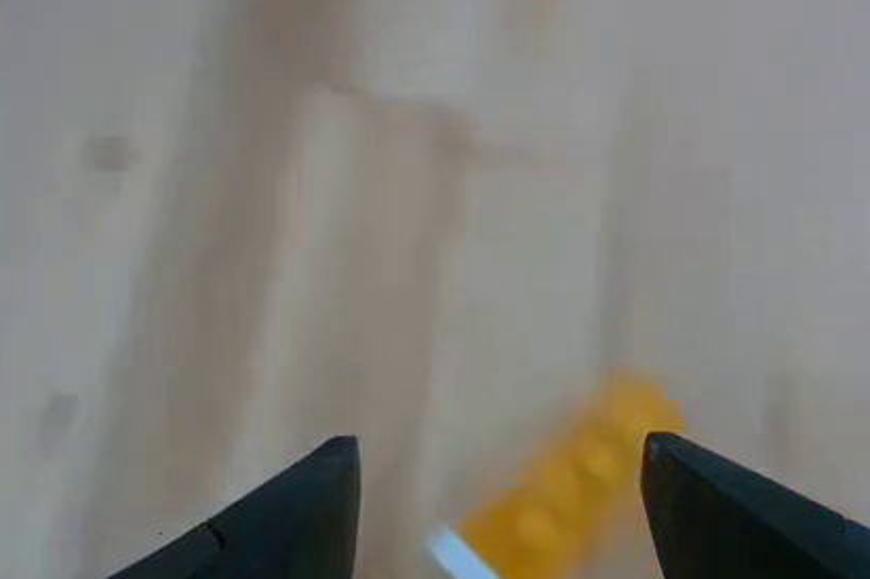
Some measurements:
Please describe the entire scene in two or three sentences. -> Two dark gripper fingers extend into the view from the lower edge, above a pale surface with brownish streaks and a few darker spots. A blurry, bumpy yellow-orange object with a pale end lies near the bottom, between the fingers. The background is out of focus.
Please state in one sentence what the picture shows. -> The picture shows a gripper's two dark fingers over a pale, streaked surface on which a blurry yellow-orange object lies.
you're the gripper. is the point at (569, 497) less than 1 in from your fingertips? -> No.
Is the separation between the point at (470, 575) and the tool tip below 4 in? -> Yes.
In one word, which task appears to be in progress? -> Grasping
